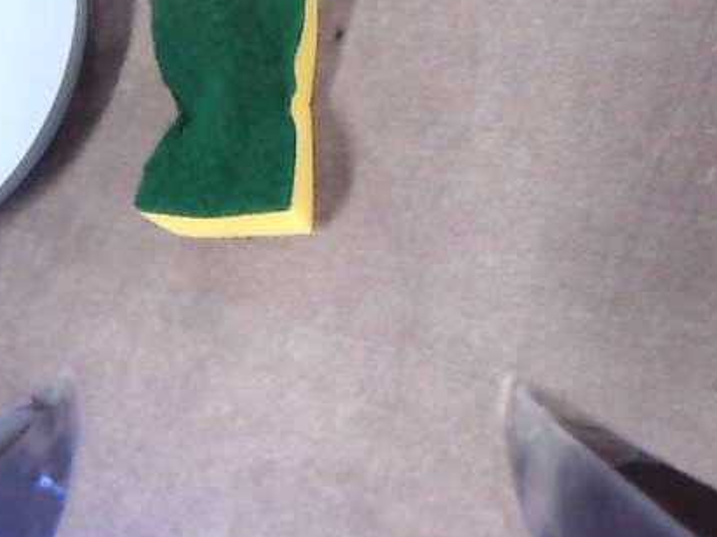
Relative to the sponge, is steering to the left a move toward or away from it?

toward

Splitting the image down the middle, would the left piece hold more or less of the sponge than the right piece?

more

